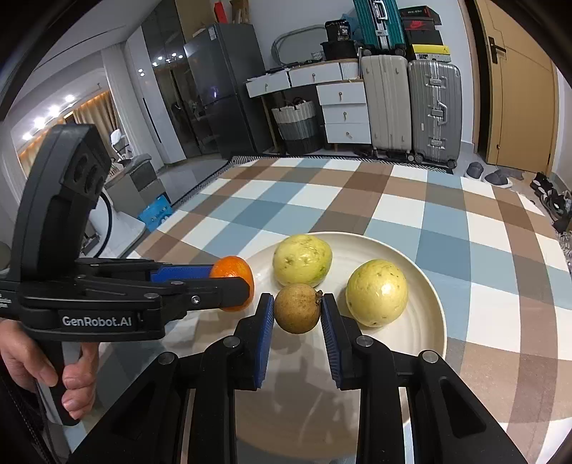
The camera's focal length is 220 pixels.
Query: Give me the depth of the point at (399, 169). Roughly is fine.
Result: 14 inches
Query: From the camera's point of view, is the point at (225, 291) more than 2.2 inches away? Yes or no?
Result: yes
Query: Tell me if the point at (408, 101) is nearer to the camera than 20 inches. Yes or no?
Result: no
